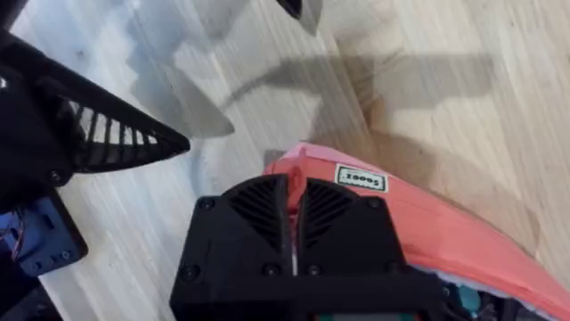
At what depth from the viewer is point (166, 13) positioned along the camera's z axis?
259 mm

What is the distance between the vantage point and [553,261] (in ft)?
0.855

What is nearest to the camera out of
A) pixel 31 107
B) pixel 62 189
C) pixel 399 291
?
pixel 399 291

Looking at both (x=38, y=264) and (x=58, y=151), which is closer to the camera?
(x=58, y=151)

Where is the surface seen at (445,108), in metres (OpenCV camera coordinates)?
(0.119, -0.036, 0.247)

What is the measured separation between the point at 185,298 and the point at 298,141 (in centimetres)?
16.6

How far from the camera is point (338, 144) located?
0.263 m

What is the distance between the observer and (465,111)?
0.245 meters

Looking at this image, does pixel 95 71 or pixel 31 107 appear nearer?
pixel 31 107

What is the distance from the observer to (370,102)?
0.253m

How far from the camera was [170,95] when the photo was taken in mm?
274

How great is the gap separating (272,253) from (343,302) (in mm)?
38

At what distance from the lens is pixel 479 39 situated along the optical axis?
0.234 metres

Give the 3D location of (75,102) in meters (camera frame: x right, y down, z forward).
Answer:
(-0.099, -0.025, 0.151)

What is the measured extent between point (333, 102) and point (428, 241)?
12.3 centimetres

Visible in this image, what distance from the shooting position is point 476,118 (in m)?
0.245

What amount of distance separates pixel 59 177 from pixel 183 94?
13.6 centimetres
